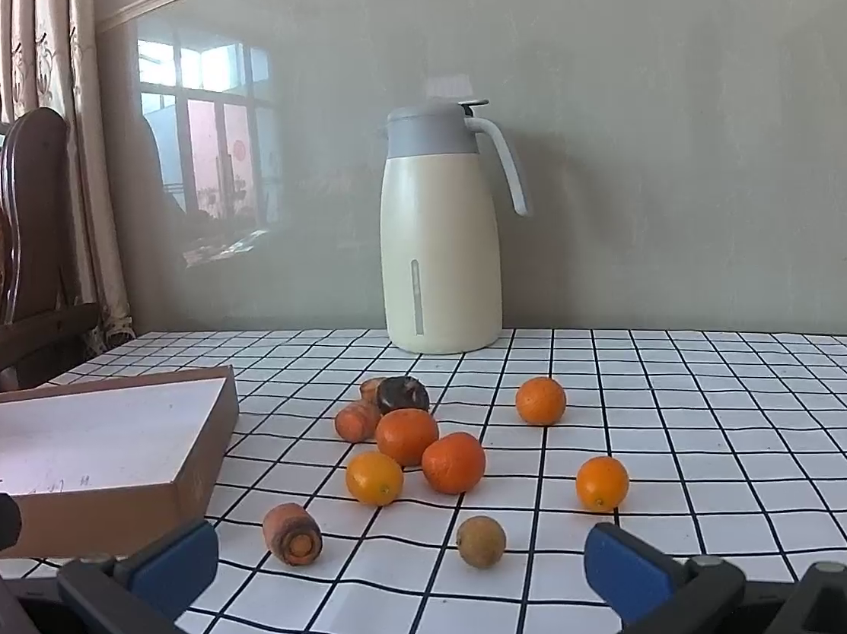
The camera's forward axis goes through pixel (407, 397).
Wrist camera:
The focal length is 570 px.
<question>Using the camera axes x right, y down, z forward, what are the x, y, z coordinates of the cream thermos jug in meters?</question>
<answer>(0.032, -0.189, 0.560)</answer>
